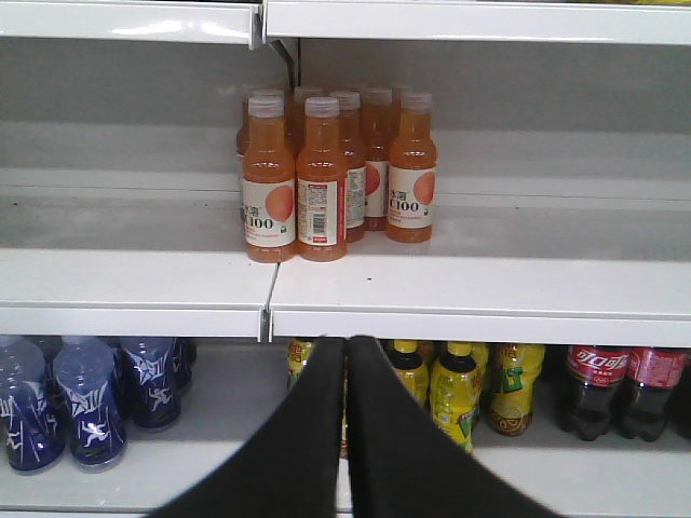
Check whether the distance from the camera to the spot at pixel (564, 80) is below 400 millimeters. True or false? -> false
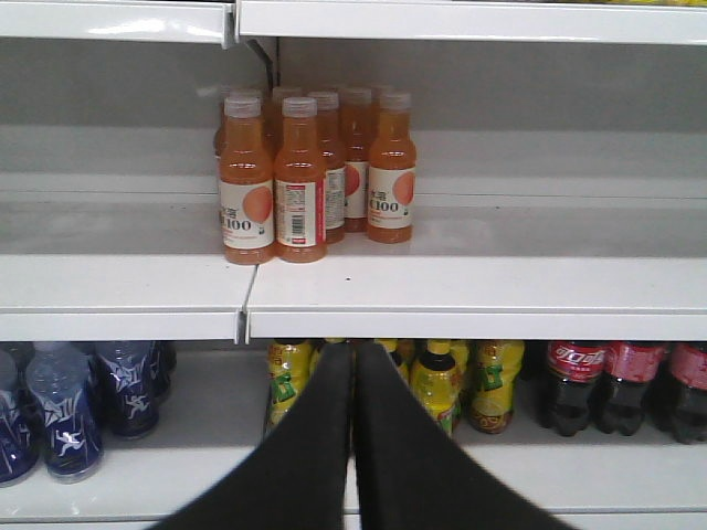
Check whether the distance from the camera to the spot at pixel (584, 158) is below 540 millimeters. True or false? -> false
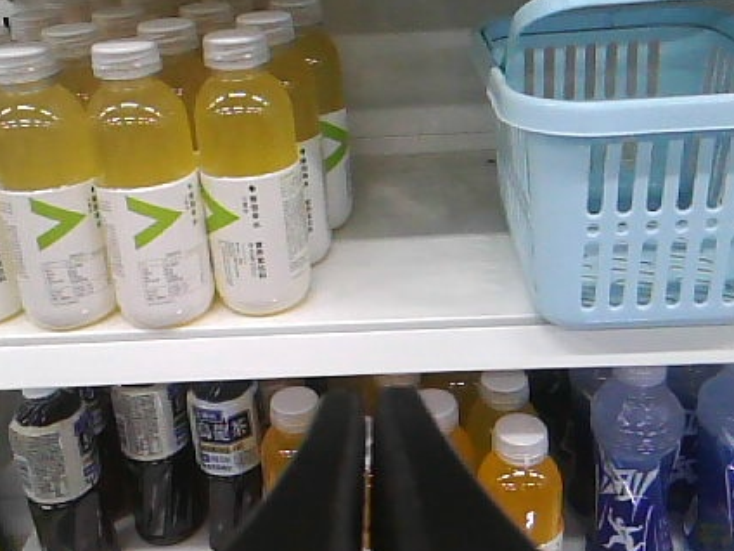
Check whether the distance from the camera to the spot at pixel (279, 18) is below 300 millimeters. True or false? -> false
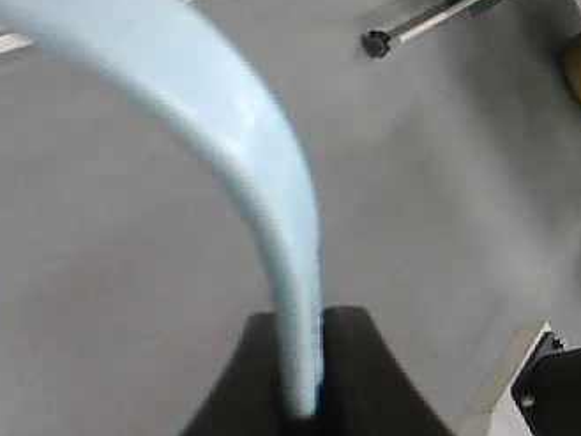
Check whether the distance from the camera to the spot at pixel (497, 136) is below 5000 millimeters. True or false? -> true
